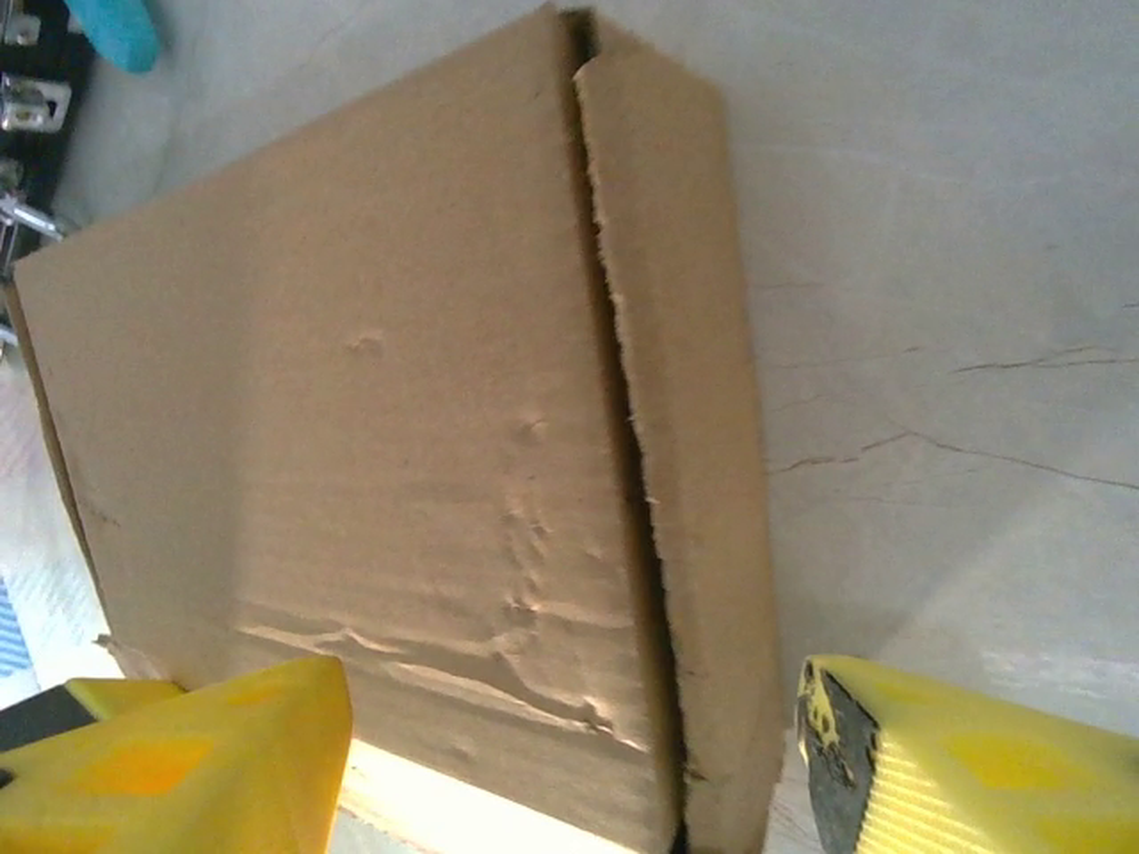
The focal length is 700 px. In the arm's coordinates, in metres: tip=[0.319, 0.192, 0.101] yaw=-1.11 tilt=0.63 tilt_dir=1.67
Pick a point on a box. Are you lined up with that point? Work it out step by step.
Box: at (401, 401)
Going straight down, the gripper lands at: (767, 517)
Gap right in the picture ~ -0.066 m
Gap up in the picture ~ 0.026 m
Picture right, in the arm's axes = (cos(yaw), sin(yaw)) = (cos(-1.11), sin(-1.11)) = (0.445, -0.896)
Picture up, in the arm's axes = (-sin(yaw), cos(yaw)) = (0.896, 0.445)
Move = gap right * picture right + gap up * picture up = -0.066 * (0.445, -0.896) + 0.026 * (0.896, 0.445) = (-0.006, 0.071) m
Target = tip + move = (0.319, 0.192) + (-0.006, 0.071) = (0.313, 0.263) m
Distance to move = sqrt((-0.006)**2 + 0.071**2) = 0.071 m
Lined up (within 0.02 m)? 0.071 >= 0.02, so no
